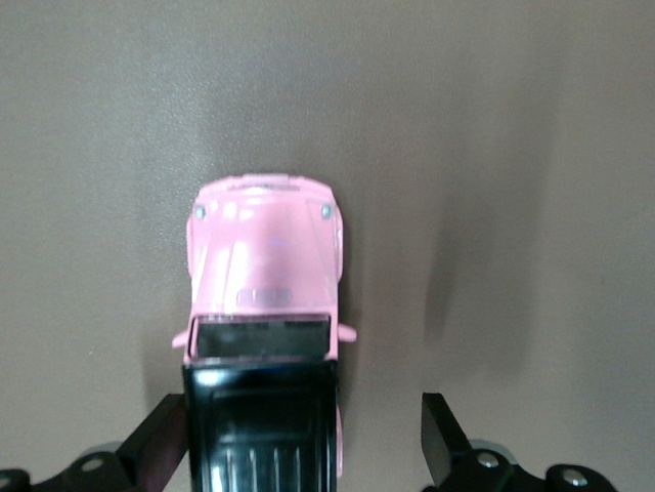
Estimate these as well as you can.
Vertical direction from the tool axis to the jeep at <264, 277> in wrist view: up
